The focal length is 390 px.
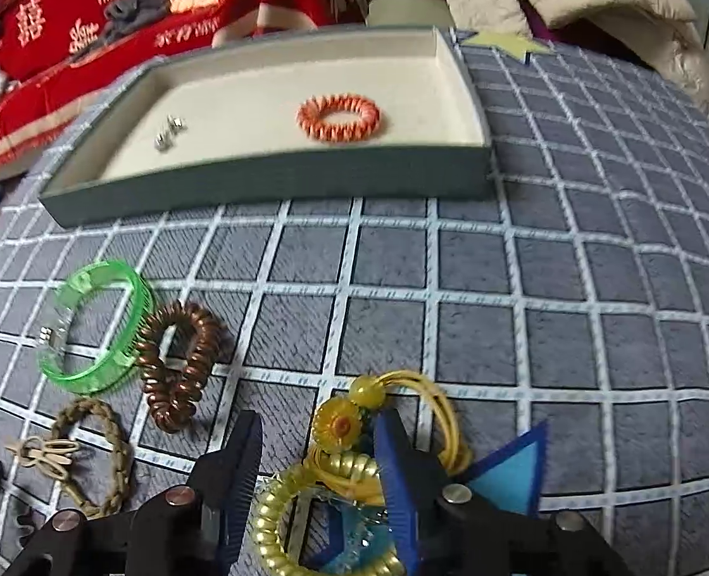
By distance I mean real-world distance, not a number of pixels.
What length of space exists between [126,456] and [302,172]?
0.159 m

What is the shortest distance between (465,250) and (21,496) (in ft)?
0.845

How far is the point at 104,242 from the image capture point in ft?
0.700

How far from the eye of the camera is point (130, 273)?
0.587ft

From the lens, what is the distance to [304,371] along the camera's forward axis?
0.501ft

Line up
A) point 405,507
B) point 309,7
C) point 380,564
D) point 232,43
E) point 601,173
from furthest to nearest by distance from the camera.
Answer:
1. point 309,7
2. point 232,43
3. point 601,173
4. point 380,564
5. point 405,507

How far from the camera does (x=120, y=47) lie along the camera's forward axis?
87.4 centimetres

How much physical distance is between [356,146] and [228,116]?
0.155m

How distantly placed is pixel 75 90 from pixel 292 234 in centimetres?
128.9

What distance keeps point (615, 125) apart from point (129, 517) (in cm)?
37.8

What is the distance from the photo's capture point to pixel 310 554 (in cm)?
11.1

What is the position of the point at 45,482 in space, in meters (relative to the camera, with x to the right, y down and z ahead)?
(-0.147, 0.091, 0.125)

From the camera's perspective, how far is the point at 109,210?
0.707ft

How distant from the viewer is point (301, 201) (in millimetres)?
211

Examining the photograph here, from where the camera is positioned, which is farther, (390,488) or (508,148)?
(508,148)

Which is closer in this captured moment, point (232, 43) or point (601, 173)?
point (601, 173)

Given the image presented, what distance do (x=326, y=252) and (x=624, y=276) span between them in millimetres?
155

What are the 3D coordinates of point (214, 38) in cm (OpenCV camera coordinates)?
(-31.8, -61.9, 76.3)

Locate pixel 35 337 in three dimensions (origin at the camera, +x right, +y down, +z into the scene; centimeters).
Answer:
(-19.1, 2.5, 17.5)

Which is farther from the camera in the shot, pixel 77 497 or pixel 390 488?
pixel 77 497

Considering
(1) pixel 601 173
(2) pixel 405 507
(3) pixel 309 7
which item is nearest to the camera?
(2) pixel 405 507

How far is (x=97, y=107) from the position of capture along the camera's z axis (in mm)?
359

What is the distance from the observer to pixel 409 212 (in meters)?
0.199
